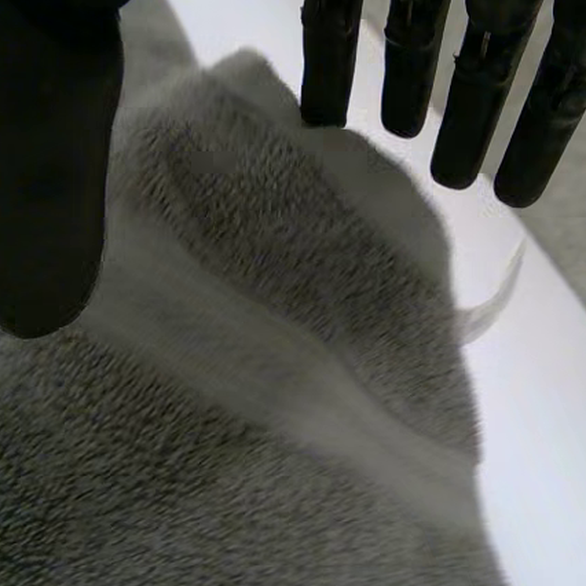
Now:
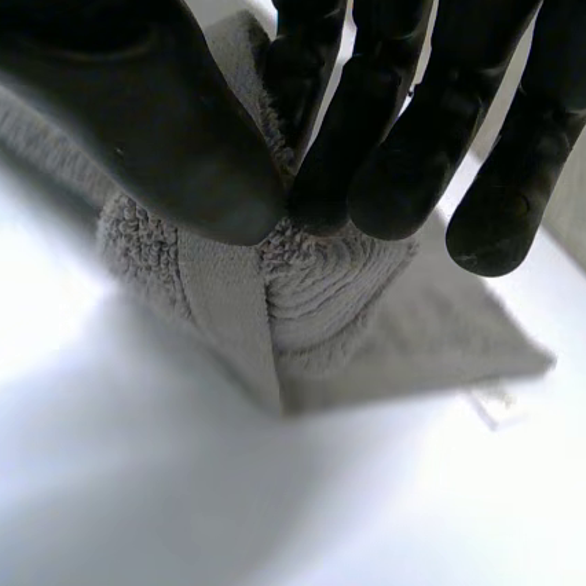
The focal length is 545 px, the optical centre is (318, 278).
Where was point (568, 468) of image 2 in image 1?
[511, 466]
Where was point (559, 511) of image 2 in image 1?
[498, 512]
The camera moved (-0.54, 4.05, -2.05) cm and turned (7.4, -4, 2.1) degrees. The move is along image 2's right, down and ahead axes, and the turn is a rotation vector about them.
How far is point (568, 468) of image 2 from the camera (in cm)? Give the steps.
In image 1: (511, 466)
Lens distortion: small
With the camera's turn undone = (511, 466) rotated by (-7.4, 4, -2.1) degrees = (576, 547)
Disparity in y = 547 - 468 = 79 px
Pixels from centre = 547 - 278 = 269 px
Depth = (focal length * move down - pixels from centre * move ahead) / disparity = (545 * 4.05 - 269 * (-2.05)) / 79 = (2207.25 - (-551.45)) / 79 = 2758.7 / 79 = 34.9 cm
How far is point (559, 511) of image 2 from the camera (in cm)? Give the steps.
In image 1: (498, 512)
Lens distortion: small
With the camera's turn undone = (498, 512) rotated by (-7.4, 4, -2.1) degrees = (566, 601)
Disparity in y = 601 - 511 = 90 px
Pixels from centre = 601 - 278 = 323 px
Depth = (focal length * move down - pixels from centre * move ahead) / disparity = (545 * 4.05 - 323 * (-2.05)) / 90 = (2207.25 - (-662.15)) / 90 = 2869.4 / 90 = 31.9 cm
